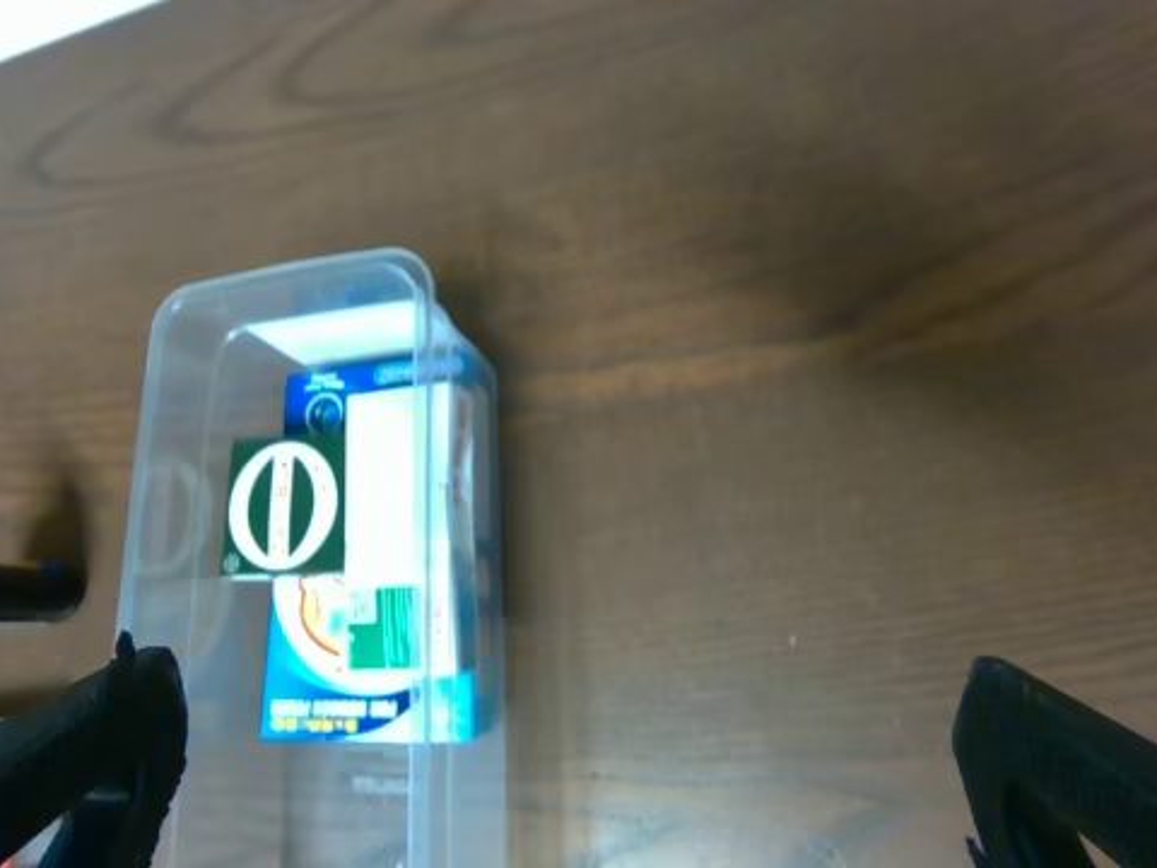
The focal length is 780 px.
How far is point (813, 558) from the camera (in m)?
0.330
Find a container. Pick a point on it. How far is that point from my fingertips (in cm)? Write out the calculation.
Where the fingertips would meet: at (567, 717), depth: about 9.5 cm
Container: at (290, 799), depth: about 37.0 cm
Forward = object depth - fingertip depth = 37.0 - 9.5 = 27.5 cm
Right of the fingertips: about -13.2 cm
Down from the fingertips: about 14.1 cm
Straight-line distance = sqrt(forward^2 + right^2 + down^2) = sqrt(27.5^2 + (-13.2)^2 + 14.1^2) = 33.6 cm
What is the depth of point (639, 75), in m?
0.410
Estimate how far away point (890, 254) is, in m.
0.351
